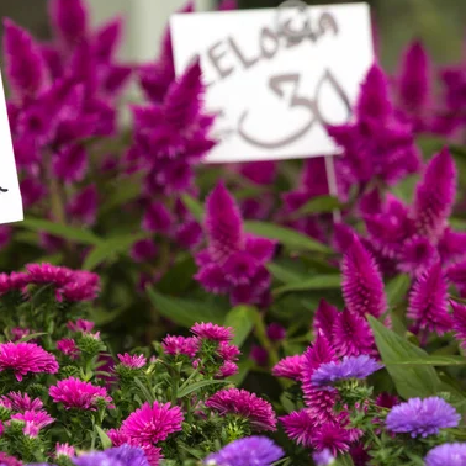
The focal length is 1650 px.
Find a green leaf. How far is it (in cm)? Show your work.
Pixel: (287, 237)
Edges: (245, 223), (332, 252)
Span in pixels = sqrt((332 - 245)^2 + (252 - 223)^2) = 92 px
Real span: about 6.7 cm
Distance = focal length * real span / span in pixels = 1650 * 6.7 / 92 = 120.2 cm
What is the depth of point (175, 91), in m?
1.180
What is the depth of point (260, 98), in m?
1.287
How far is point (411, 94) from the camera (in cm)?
135.0
